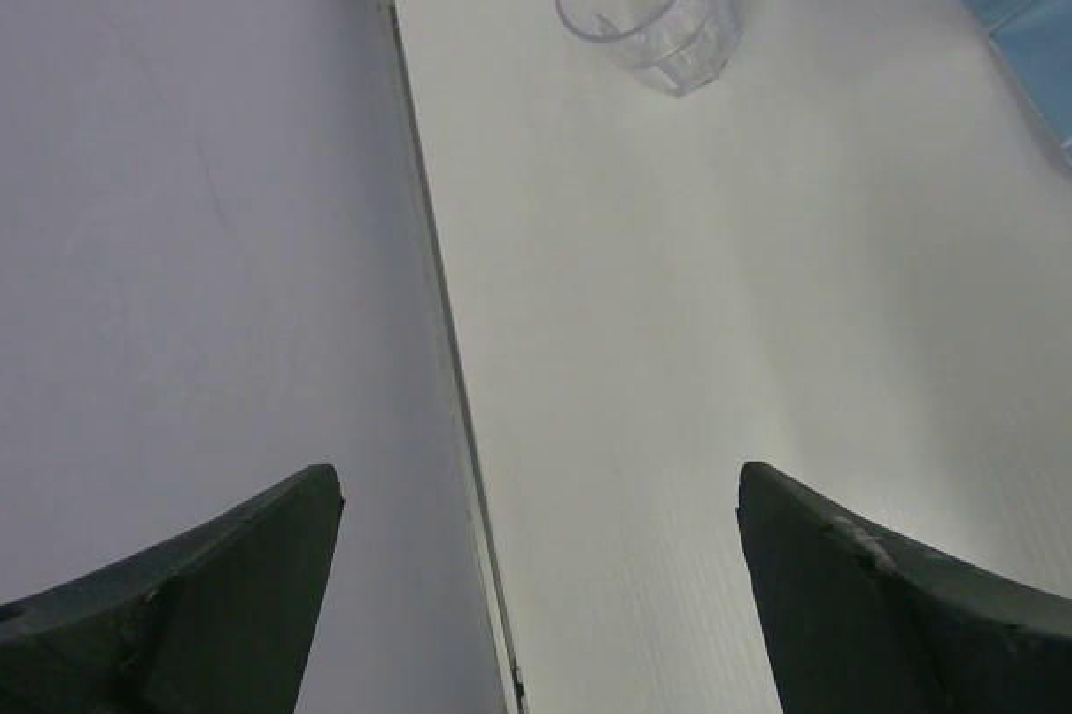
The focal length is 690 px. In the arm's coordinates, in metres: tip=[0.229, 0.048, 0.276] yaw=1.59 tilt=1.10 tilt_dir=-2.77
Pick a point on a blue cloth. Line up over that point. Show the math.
Blue cloth: at (1037, 6)
Going straight down, the gripper lands at: (814, 460)
Error right in the picture ~ 0.112 m
Error up in the picture ~ 0.213 m
Picture right, in the arm's axes = (cos(yaw), sin(yaw)) = (cos(1.59), sin(1.59)) = (-0.019, 1.000)
Picture up, in the arm's axes = (-sin(yaw), cos(yaw)) = (-1.000, -0.019)
Move = error right * picture right + error up * picture up = 0.112 * (-0.019, 1.000) + 0.213 * (-1.000, -0.019) = (-0.215, 0.108) m
New position = tip + move = (0.229, 0.048) + (-0.215, 0.108) = (0.014, 0.156) m
Length of the move = sqrt((-0.215)**2 + 0.108**2) = 0.241 m
Lined up before the move (within 0.02 m)? 0.241 >= 0.02, so no
